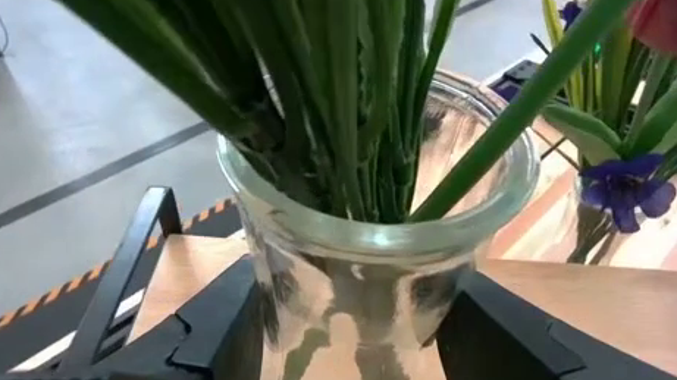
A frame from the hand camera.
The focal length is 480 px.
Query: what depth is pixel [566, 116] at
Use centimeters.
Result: 20.3
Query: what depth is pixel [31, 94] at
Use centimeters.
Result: 213.5
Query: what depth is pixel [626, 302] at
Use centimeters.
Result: 22.4
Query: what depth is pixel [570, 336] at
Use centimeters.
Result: 7.1
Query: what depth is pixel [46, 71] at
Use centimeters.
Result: 230.1
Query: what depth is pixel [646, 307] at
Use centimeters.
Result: 22.2
